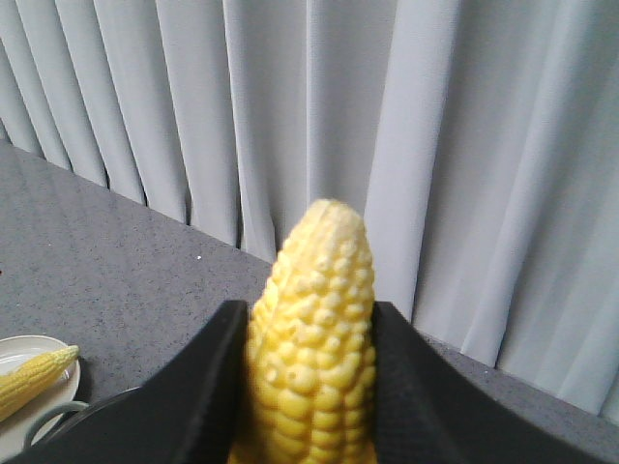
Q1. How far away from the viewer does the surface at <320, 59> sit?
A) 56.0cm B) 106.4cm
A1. A)

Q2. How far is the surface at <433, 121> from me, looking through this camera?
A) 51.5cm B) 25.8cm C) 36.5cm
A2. A)

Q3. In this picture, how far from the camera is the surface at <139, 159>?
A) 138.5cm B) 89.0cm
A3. B)

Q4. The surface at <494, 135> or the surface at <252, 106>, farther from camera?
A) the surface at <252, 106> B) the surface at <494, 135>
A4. A)

